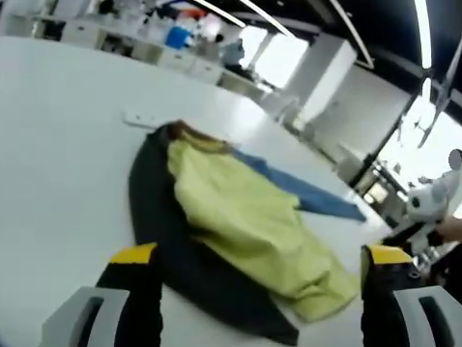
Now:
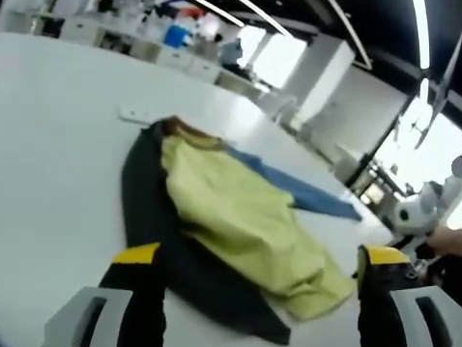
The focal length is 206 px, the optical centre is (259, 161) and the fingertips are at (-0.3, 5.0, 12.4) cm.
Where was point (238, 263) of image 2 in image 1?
[246, 267]
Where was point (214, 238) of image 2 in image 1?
[222, 242]
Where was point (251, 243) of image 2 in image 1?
[259, 246]
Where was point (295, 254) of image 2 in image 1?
[302, 256]
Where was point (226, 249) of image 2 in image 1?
[234, 253]
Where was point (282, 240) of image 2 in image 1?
[289, 242]
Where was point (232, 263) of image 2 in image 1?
[240, 266]
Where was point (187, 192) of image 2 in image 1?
[195, 197]
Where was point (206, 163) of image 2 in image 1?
[212, 167]
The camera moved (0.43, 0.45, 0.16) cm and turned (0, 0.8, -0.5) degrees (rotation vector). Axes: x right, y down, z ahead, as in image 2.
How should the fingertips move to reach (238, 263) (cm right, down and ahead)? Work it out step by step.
Same point in image 1: (246, 267)
Lens distortion: too large to triangulate
Estimated depth ≈ 18.1 cm
Right of the camera ≈ -2.0 cm
Down from the camera ≈ 9.8 cm
From the fingertips = (right, down, depth) - fingertips = (-2.0, 9.8, 18.1) - (-0.3, 5.0, 12.4) = (-1.7, 4.8, 5.7) cm
Between the fingers? no
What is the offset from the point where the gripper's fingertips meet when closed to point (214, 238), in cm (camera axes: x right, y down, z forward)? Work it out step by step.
Same point in image 1: (222, 242)
Lens distortion: small
Corrected for the turn = (222, 242) rotated by (0, -0.8, 0.5) degrees = (218, 242)
Disparity in x = 218 - 214 = 4 px, too small to triangulate
Estimated depth ≈ 18.9 cm
Right of the camera ≈ -4.5 cm
Down from the camera ≈ 7.5 cm
From the fingertips = (right, down, depth) - fingertips = (-4.5, 7.5, 18.9) - (-0.3, 5.0, 12.4) = (-4.2, 2.5, 6.5) cm
Between the fingers? no
